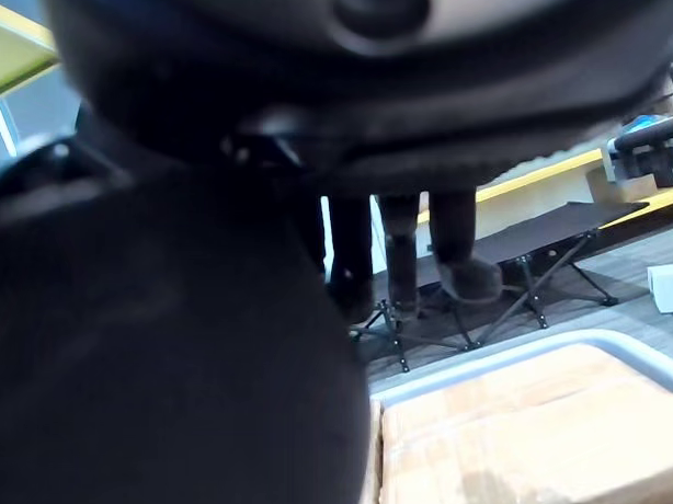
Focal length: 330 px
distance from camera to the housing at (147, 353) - 5 centimetres
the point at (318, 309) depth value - 6 centimetres
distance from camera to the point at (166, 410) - 5 centimetres
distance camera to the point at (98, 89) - 5 centimetres
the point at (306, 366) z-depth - 6 centimetres
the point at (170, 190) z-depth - 6 centimetres
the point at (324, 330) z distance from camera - 6 centimetres
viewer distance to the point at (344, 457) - 6 centimetres
